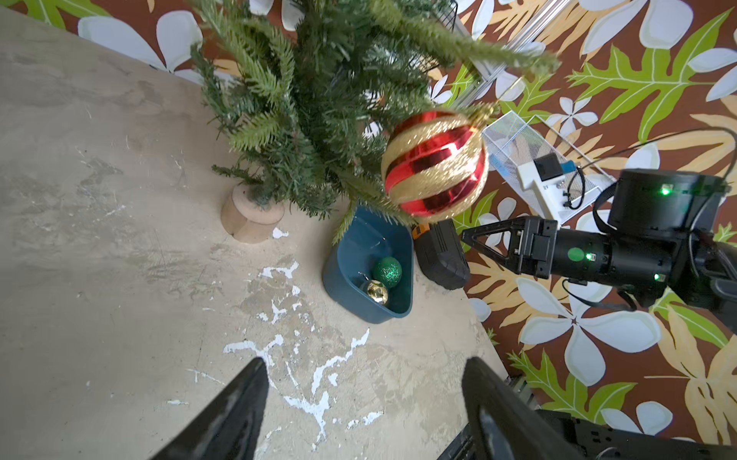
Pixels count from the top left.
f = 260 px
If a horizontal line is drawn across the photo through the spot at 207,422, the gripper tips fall above it.
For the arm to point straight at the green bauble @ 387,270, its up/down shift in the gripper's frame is 20.4 cm down.
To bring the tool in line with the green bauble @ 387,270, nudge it right.
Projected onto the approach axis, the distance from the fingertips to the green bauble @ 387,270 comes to 34.2 cm.
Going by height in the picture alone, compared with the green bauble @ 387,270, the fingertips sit lower.
